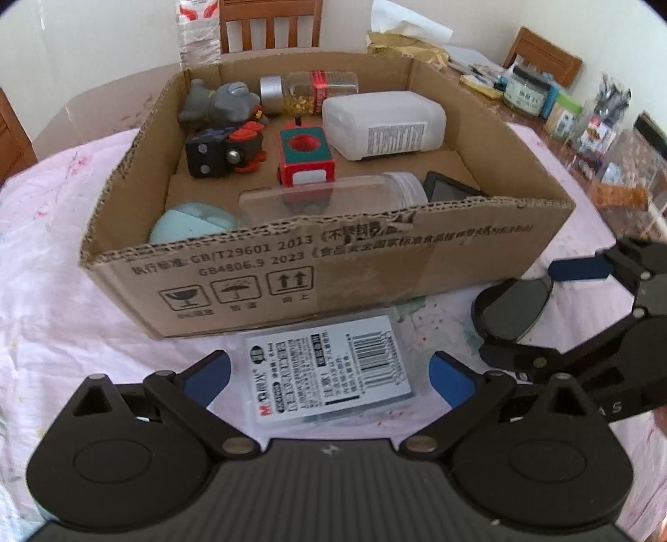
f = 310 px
i need the depth for the spot at (587,252) 22.7 cm
What is the distance between the camera and the spot at (410,309)? 18.2 cm
Q: distance between the spot at (145,46) and the spot at (251,415)? 131.9 cm
How far is the spot at (460,228) from where the picture was taken? 12.7 cm
Find the difference in distance from the camera, the spot at (145,46) versus the spot at (251,415). 62.3 cm
Estimate, in the real 3D scene, the distance from the spot at (349,297) to the spot at (410,309). 4.6 cm
Judging from the image, how far is the spot at (123,230) from the spot at (460,228)? 16.2 cm
